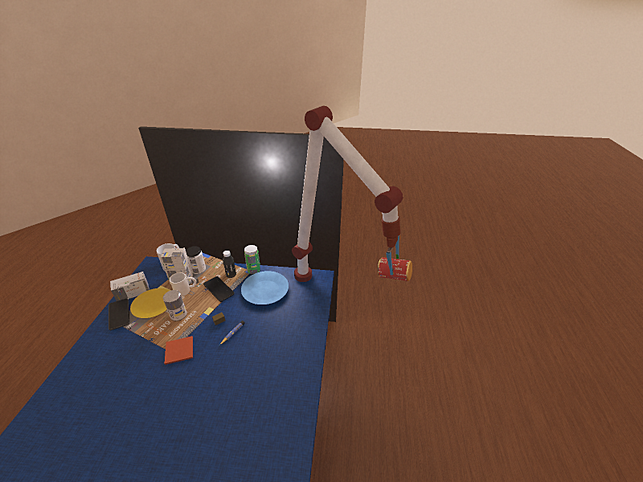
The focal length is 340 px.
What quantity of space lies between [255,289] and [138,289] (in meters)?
0.512

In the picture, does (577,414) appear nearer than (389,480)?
No

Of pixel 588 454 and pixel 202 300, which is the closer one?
pixel 202 300

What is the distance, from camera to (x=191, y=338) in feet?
4.349

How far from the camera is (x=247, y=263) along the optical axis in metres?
1.594

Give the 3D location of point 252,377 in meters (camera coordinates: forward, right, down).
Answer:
(1.206, -0.244, 0.487)

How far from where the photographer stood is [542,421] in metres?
1.798

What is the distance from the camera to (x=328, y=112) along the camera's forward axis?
43.72 inches

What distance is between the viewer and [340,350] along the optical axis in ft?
7.014

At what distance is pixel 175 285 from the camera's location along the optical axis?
147.4 cm

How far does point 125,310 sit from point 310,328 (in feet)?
2.587

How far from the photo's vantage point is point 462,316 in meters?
2.367

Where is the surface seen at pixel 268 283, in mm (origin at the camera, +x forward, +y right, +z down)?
(1584, -249, 197)

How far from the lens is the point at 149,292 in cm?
151.7

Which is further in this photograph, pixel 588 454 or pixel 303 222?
pixel 588 454

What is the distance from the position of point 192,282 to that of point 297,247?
0.529 metres

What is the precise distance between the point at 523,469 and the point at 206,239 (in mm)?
2012
